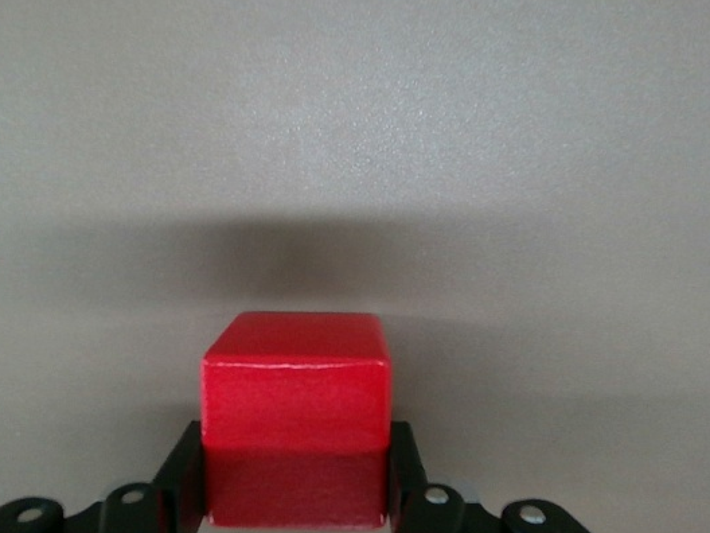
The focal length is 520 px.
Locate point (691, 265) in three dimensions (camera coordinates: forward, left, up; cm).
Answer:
(18.2, -11.5, 0.0)

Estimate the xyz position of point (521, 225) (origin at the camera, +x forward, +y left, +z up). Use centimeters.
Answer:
(17.8, -5.6, 1.4)

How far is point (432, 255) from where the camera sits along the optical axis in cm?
17.9

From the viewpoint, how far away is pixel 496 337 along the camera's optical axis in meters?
0.185

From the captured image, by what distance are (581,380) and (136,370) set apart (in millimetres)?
158

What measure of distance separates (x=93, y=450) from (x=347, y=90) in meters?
0.157

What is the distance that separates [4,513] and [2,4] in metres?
0.155

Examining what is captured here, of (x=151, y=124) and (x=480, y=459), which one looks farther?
(x=480, y=459)

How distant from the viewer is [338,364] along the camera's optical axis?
0.138 metres

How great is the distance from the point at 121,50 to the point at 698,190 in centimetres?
19.7

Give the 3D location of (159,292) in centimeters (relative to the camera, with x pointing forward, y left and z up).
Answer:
(17.9, 6.8, -0.9)

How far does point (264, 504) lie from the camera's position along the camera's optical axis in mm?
142

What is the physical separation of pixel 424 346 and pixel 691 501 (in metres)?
0.115

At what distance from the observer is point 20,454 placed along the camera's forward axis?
0.616 ft

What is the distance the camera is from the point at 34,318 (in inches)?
7.06

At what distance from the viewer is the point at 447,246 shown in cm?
17.9

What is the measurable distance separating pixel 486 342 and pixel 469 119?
0.076 m

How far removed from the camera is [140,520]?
105 mm

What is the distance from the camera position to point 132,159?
171 millimetres
